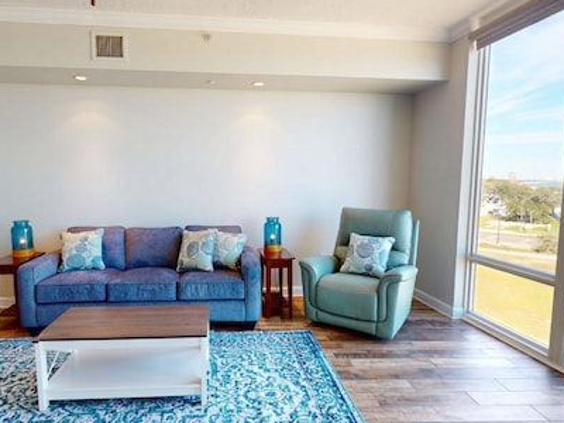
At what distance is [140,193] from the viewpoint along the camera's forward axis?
3.88 m

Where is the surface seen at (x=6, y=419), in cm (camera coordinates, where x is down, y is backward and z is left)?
(115, -185, 152)

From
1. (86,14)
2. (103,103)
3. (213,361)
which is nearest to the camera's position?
(213,361)

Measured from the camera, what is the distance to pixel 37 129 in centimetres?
359

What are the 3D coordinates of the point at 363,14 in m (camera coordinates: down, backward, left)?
(-1.73, -3.39, -0.69)

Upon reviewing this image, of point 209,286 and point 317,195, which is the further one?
point 317,195

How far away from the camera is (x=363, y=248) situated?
3.53 m

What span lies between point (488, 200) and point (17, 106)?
185 inches

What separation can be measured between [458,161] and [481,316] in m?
1.46

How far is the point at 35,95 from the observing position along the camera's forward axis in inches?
140

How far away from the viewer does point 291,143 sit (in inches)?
165

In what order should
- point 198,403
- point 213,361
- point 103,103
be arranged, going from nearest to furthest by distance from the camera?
point 198,403 < point 213,361 < point 103,103

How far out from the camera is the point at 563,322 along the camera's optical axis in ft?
9.19

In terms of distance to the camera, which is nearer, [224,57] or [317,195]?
[224,57]

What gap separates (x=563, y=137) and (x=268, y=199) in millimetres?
2552

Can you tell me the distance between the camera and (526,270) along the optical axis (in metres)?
3.16

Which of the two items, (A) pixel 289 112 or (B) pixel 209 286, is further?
(A) pixel 289 112

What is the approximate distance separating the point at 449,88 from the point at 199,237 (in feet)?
9.37

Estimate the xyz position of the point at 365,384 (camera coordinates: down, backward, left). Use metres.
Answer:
(1.13, -2.44, -0.53)

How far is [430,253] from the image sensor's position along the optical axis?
414cm

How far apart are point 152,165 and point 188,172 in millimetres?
385

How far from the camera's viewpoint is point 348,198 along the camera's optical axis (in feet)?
14.4

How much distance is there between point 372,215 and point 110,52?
288 cm
